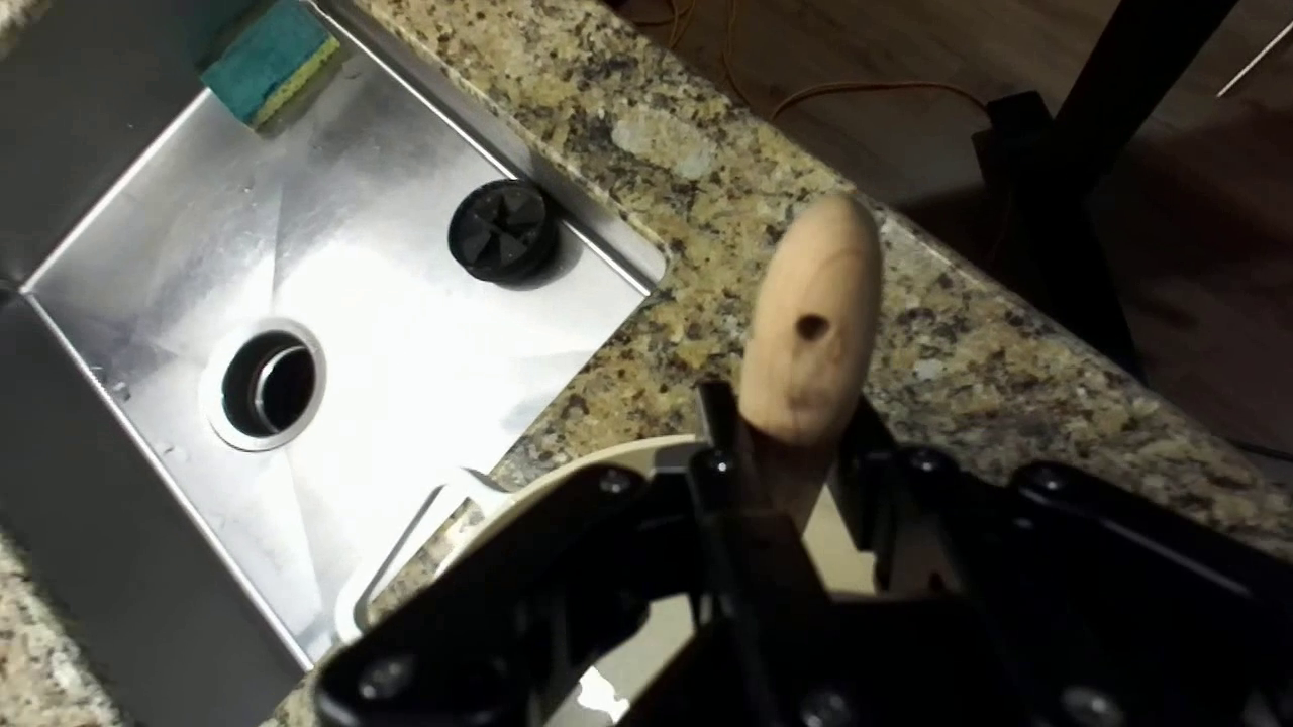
1. How wide is the black stopper seen at <502, 230>, so I know how far to open the claw? I need it in metres.
0.087 meters
2. how far away is the black stopper seen at <502, 230> from the sponge seen at <264, 62>
I need it in metres.
0.293 meters
3. What depth does the camera see the sponge seen at <264, 62> at? I need it in metres.
0.652 meters
